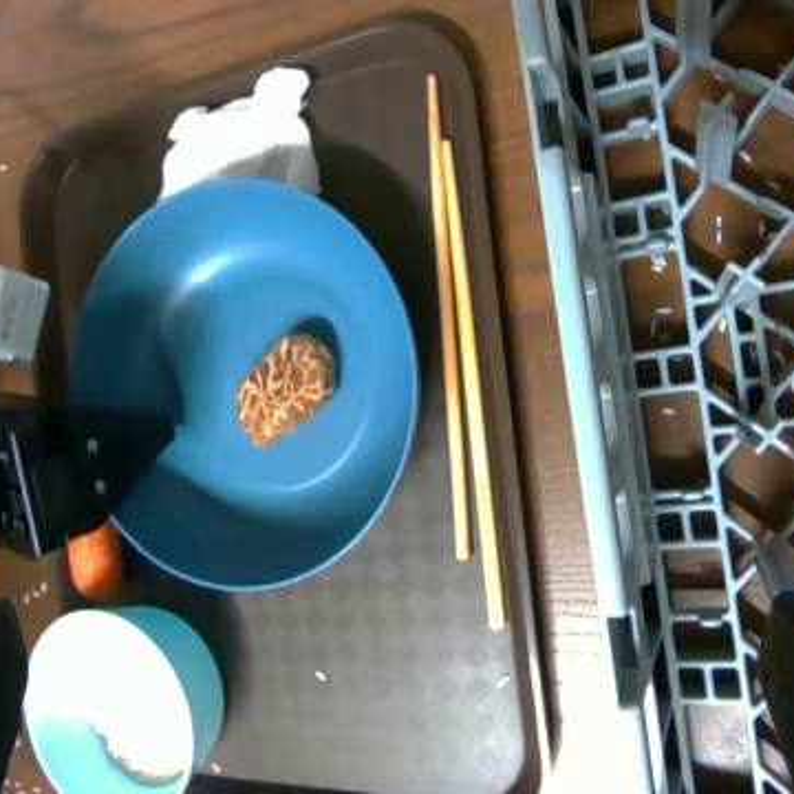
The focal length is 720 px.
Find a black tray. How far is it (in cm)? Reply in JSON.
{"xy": [420, 717], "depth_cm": 36.6}
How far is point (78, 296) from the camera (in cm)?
45.0
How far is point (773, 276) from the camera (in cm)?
29.6
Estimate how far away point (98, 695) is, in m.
0.424
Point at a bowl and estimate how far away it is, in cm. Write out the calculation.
Location: (243, 265)
Edges: (184, 193), (313, 573)
Apparent size = √((313 - 184)² + (573 - 193)²) = 401 px
Physical size ≈ 20.1 cm
Distance = focal length · physical size / apparent size = 720 · 20.1 / 401 = 36.1 cm
